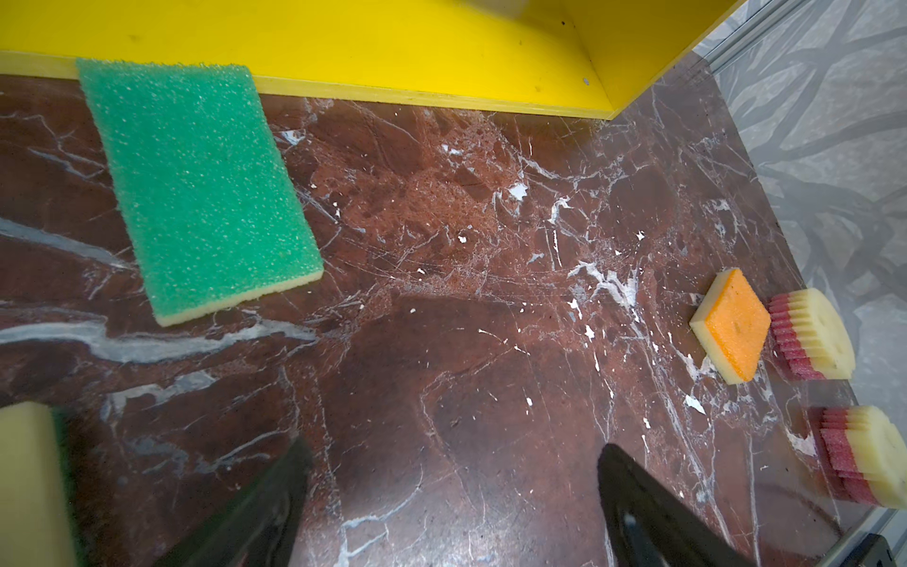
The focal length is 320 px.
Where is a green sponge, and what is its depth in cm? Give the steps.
Location: (225, 246)
Edges: (167, 65), (241, 300)
Apparent size = sqrt((241 - 167)**2 + (300 - 65)**2) = 246 px
Actual size ~ 11.6 cm
Distance = focal length * actual size / apparent size = 320 * 11.6 / 246 = 15.1 cm
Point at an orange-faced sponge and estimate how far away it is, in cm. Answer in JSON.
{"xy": [732, 320], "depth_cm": 32.8}
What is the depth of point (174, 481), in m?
0.129
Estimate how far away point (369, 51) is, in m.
0.231
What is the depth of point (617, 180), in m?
0.349
